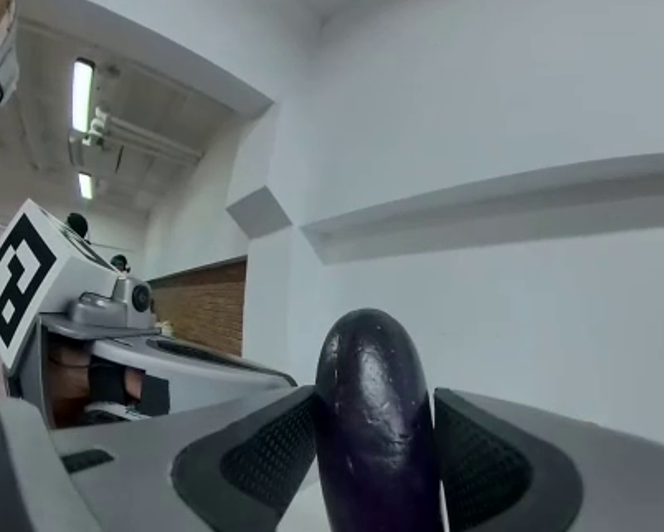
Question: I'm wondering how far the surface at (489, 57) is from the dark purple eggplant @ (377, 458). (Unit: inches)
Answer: 45.8 in

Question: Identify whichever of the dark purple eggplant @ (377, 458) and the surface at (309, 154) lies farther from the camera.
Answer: the surface at (309, 154)

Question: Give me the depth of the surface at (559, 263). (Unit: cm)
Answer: 56.4 cm

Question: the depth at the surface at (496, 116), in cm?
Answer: 62.0 cm

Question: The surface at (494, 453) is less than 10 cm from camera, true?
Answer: yes

